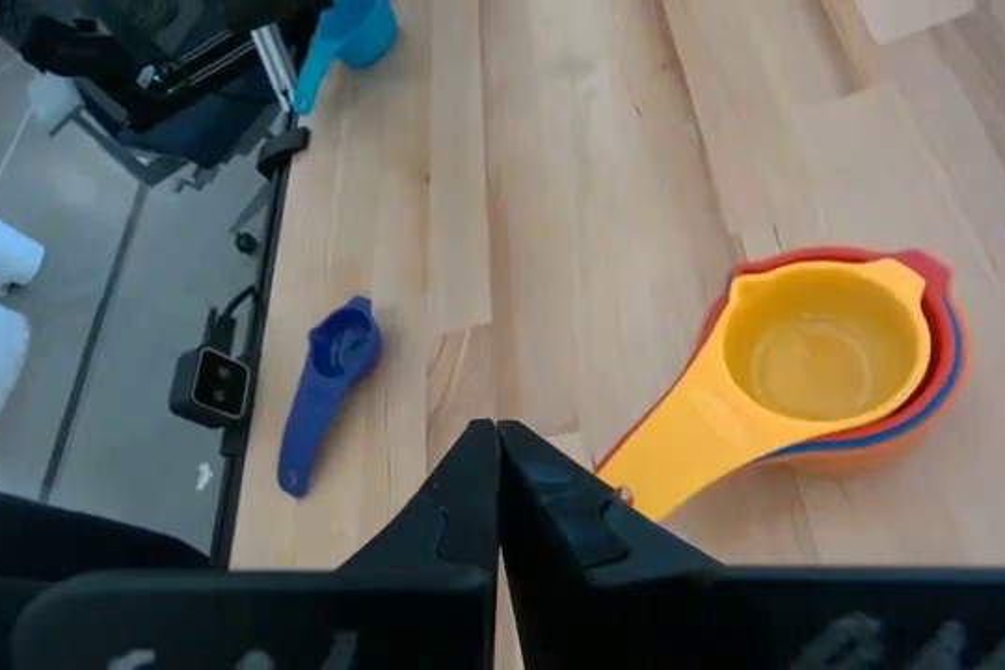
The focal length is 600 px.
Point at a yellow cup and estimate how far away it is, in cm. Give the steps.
Position in the image: (810, 361)
Edge pixels: (727, 303), (791, 443)
Apparent size = sqrt((791 - 727)^2 + (443 - 303)^2) = 154 px
Physical size: about 5.9 cm
Distance from the camera = focal length * physical size / apparent size = 600 * 5.9 / 154 = 23.0 cm
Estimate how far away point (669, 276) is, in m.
0.32
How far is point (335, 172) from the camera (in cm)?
51.9
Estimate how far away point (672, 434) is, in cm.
22.9
